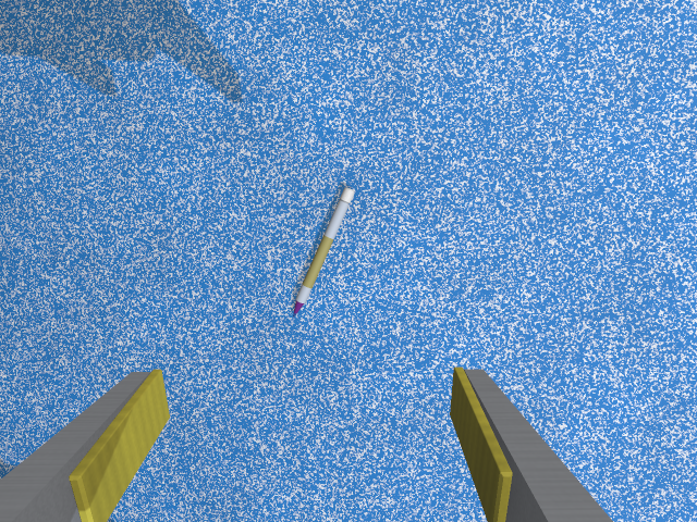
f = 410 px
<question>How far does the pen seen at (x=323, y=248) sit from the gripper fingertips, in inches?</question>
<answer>7.1 inches</answer>
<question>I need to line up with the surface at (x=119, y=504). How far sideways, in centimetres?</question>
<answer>17.0 centimetres to the left</answer>
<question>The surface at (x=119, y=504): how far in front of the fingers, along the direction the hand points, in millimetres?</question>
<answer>162 millimetres</answer>
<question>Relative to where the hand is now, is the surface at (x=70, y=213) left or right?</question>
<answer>left</answer>
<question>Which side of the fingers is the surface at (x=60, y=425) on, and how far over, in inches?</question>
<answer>8.6 inches to the left</answer>
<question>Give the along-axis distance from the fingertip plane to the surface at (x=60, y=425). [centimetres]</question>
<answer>18.5 centimetres</answer>
